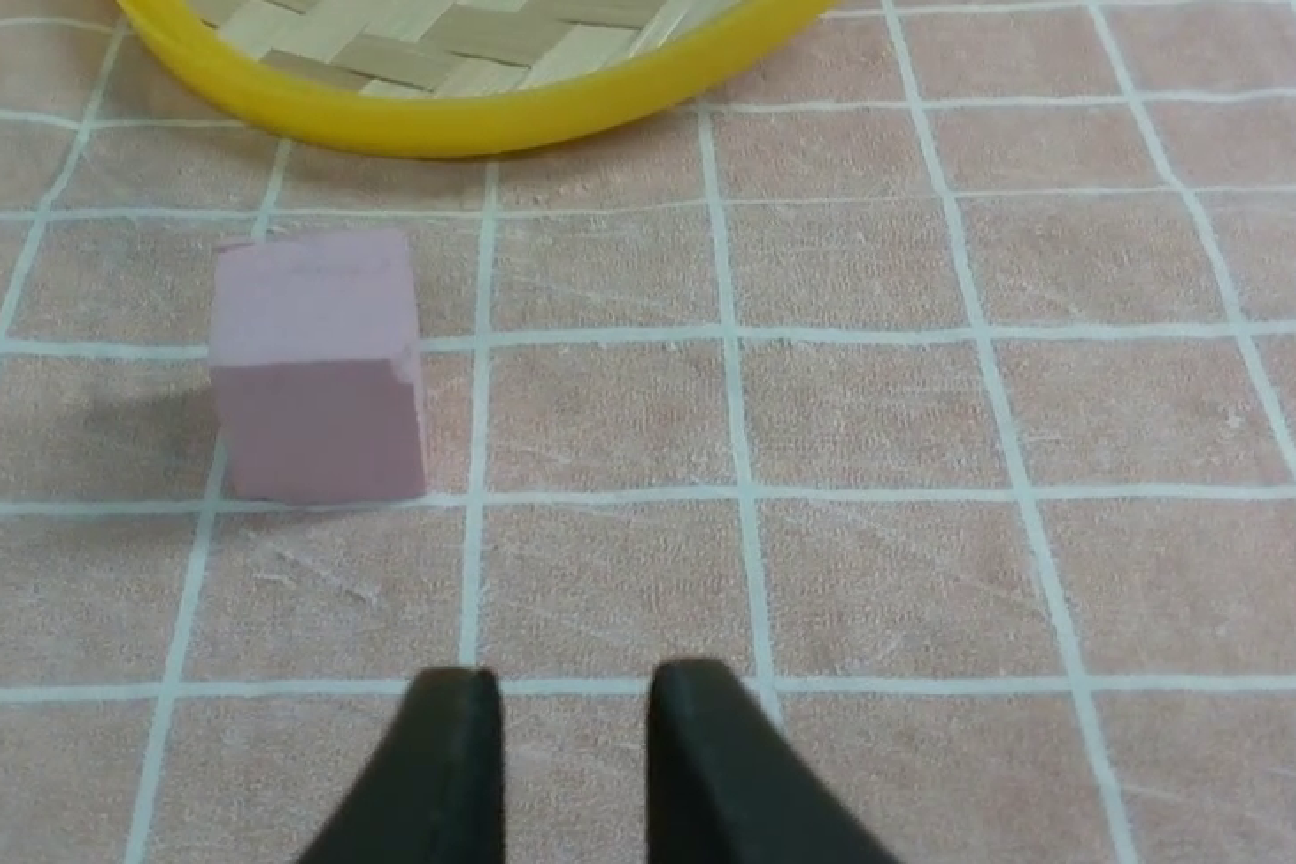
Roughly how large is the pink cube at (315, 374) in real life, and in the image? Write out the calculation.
Real span ~ 4.8 cm
Edges: (306, 235), (325, 504)
Span in the image = sqrt((325 - 306)**2 + (504 - 235)**2) = 270 px
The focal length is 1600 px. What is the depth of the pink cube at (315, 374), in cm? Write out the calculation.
Depth = focal length * real span / span in the image = 1600 * 4.8 / 270 = 28.4 cm
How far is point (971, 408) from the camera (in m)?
0.296
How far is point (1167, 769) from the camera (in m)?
0.240
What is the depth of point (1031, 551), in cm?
27.1
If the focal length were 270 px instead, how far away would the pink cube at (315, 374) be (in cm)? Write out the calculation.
Depth = focal length * real span / span in the image = 270 * 4.8 / 270 = 4.8 cm
